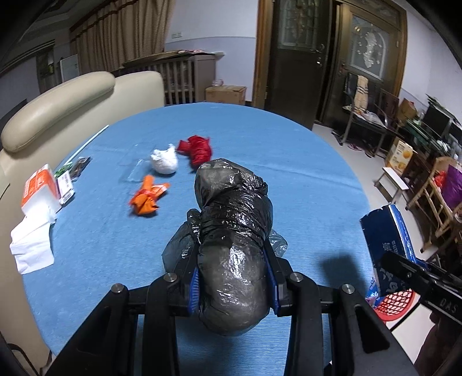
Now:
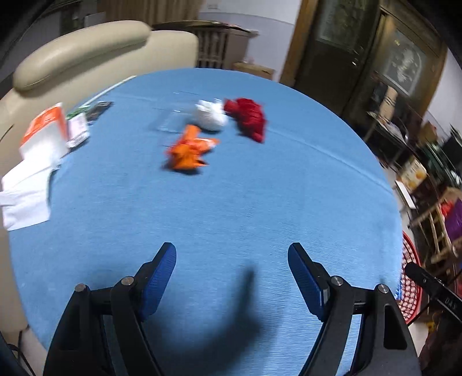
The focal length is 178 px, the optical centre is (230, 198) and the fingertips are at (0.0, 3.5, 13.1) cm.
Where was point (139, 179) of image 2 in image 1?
[114, 226]
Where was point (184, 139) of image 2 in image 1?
[142, 189]
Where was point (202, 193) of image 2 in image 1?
[160, 230]
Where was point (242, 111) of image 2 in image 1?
[192, 150]
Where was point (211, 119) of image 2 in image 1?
[163, 165]
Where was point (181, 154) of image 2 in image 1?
[140, 203]
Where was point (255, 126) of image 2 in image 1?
[202, 162]
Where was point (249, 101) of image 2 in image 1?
[198, 139]
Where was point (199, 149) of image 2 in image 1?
[155, 195]
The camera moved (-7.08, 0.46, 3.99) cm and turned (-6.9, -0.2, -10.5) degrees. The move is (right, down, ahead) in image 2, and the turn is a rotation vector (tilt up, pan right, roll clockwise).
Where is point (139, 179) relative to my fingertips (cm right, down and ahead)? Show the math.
Same point in image 1: (114, 226)
Lens distortion: too large to triangulate
Depth by eye: about 19.5 cm
Right of the camera: about -11.1 cm
Down from the camera: about -2.2 cm
Offset = (right, down, depth) - fingertips = (-11.1, -2.2, 19.5) - (0.0, 3.5, 13.1) = (-11.1, -5.7, 6.4) cm
Would the fingertips close on that exact spot? no
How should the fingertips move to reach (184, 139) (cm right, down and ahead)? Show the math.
Same point in image 1: (142, 189)
Lens distortion: too large to triangulate
Depth by eye: about 21.0 cm
Right of the camera: about -5.8 cm
Down from the camera: about -7.4 cm
Offset = (right, down, depth) - fingertips = (-5.8, -7.4, 21.0) - (0.0, 3.5, 13.1) = (-5.8, -10.9, 7.9) cm
Would the fingertips close on that exact spot? no
